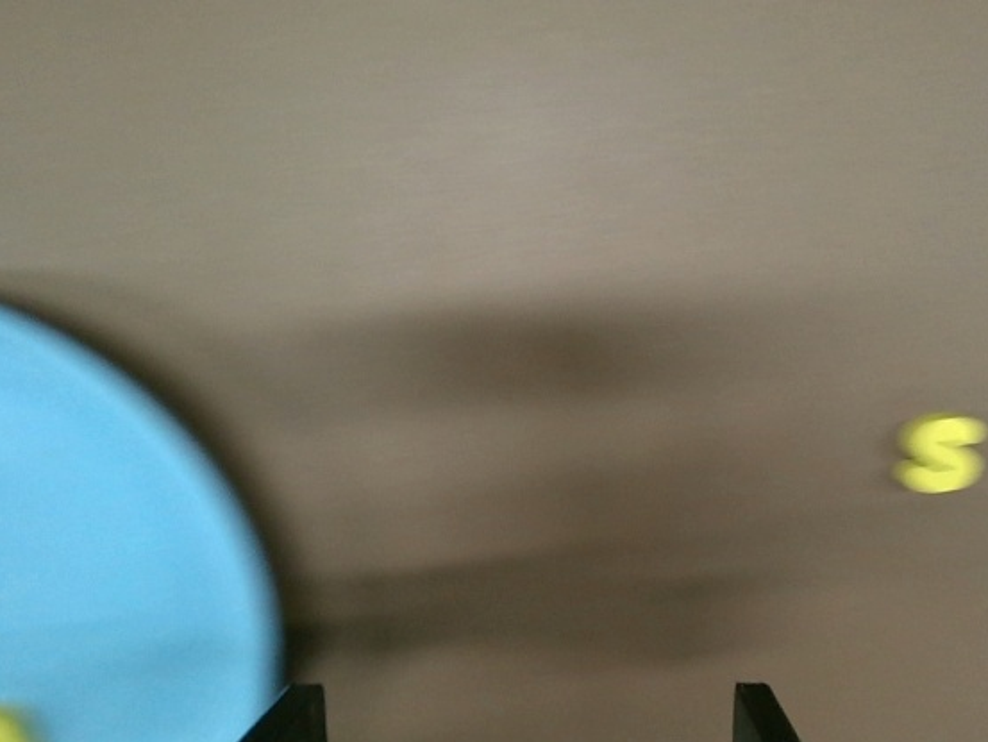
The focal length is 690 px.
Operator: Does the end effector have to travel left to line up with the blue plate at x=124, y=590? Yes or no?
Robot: Yes.
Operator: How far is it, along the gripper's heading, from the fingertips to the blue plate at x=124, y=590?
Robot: I'd say 51 millimetres.
